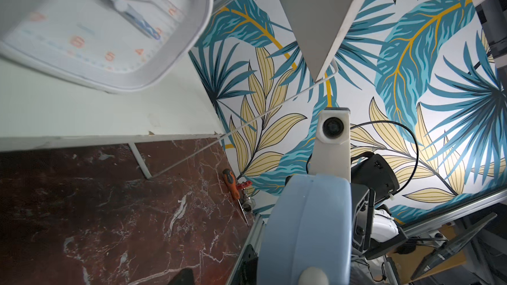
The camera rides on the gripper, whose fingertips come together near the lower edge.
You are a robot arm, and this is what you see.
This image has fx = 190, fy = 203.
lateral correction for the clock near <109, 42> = left
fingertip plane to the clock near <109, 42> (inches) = 2.5
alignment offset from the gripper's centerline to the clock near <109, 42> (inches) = left: 3.5 and up: 3.8
